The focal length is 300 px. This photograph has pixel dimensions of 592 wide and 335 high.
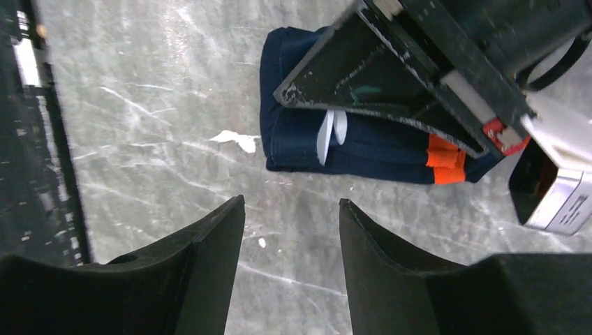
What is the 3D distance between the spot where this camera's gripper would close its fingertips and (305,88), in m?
0.070

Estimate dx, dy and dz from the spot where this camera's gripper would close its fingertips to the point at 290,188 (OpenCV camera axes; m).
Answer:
(-0.003, -0.002, 0.082)

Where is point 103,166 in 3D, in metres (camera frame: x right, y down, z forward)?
(-0.146, 0.000, 0.221)

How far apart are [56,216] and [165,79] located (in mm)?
136

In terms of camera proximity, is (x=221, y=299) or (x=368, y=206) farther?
(x=368, y=206)

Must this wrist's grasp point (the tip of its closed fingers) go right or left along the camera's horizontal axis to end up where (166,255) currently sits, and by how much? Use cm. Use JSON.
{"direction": "left", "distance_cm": 2.9}

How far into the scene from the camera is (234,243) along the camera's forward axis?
0.419ft

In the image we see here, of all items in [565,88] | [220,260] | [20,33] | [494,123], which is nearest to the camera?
[220,260]

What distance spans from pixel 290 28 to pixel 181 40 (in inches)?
2.92

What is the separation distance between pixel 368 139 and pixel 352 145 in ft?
0.036

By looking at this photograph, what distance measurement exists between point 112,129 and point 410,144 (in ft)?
0.683

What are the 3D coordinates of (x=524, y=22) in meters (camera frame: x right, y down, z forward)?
(0.086, -0.055, 0.115)

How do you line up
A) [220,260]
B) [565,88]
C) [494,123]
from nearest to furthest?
[220,260]
[494,123]
[565,88]

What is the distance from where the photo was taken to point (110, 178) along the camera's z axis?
224 millimetres

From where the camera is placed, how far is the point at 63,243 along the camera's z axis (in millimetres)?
233

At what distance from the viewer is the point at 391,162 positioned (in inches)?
8.00

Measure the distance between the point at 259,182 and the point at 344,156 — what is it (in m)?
0.068

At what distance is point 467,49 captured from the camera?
0.119 metres

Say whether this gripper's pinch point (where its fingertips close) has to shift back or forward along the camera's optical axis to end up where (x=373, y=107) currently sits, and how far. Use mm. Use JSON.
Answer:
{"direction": "forward", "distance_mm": 21}

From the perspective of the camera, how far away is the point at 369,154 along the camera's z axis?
0.661 feet

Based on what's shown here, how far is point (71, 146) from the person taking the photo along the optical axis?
217 millimetres

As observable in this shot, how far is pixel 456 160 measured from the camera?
19.8cm

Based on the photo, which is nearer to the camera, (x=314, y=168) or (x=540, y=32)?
(x=540, y=32)

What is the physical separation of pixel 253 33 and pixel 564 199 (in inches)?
8.00

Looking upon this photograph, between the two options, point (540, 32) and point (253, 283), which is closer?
point (540, 32)

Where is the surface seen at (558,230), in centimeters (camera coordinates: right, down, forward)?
(13.9, 3.5, 16.2)

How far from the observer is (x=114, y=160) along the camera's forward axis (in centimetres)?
22.1
